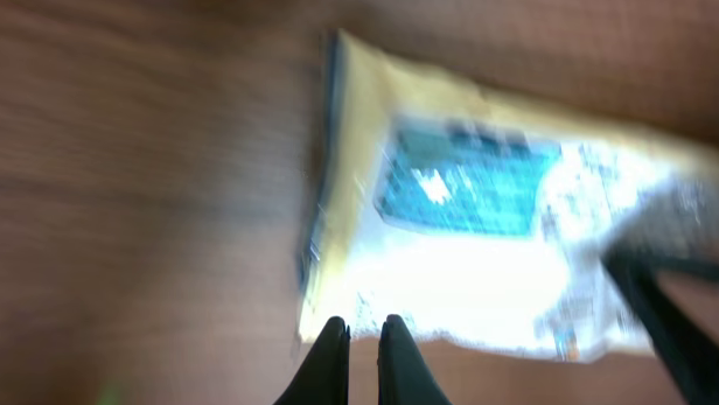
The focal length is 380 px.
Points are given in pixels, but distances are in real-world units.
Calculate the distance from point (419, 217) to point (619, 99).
around 9.1 cm
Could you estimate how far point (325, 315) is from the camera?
around 21.6 cm
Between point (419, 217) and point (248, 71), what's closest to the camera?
point (248, 71)
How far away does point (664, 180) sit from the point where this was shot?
around 16.9 cm
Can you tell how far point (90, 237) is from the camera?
around 17.1 cm
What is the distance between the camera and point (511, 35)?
around 13.0 cm
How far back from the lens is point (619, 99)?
around 14.7 cm
